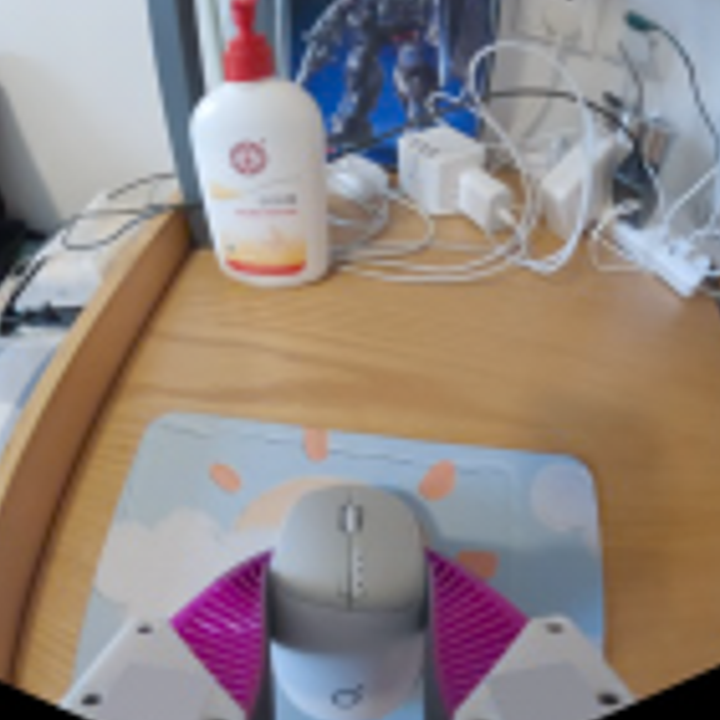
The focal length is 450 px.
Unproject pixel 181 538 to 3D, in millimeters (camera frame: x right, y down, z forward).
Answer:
(-90, 90, 200)

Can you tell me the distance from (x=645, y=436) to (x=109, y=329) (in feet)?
1.166

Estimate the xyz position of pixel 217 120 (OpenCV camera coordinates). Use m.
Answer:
(-0.078, -0.136, 0.215)

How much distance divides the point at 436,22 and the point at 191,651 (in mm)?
432

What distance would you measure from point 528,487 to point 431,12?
1.224 feet

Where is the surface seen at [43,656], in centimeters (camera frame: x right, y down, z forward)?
(-16.6, 15.4, 14.7)

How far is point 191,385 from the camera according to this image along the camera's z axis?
261mm

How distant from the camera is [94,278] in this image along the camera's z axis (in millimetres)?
415

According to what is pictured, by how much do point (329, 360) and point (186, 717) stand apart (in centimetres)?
22.8

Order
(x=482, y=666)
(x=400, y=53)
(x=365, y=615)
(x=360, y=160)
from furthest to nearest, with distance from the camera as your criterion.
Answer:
(x=360, y=160) > (x=400, y=53) > (x=365, y=615) > (x=482, y=666)

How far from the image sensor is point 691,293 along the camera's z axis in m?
0.339

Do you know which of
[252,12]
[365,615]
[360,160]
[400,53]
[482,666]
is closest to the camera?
[482,666]

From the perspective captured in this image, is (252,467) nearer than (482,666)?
No

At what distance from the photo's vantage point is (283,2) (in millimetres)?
297

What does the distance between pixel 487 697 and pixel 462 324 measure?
25.2cm

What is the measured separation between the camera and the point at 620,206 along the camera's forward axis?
33.2 centimetres

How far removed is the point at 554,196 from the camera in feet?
1.036

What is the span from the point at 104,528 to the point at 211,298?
0.178 meters

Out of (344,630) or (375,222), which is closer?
(344,630)

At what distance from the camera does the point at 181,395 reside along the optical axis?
0.257m

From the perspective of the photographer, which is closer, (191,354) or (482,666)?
(482,666)

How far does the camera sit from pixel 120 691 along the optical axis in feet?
0.198

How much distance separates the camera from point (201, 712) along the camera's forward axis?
2.38 inches
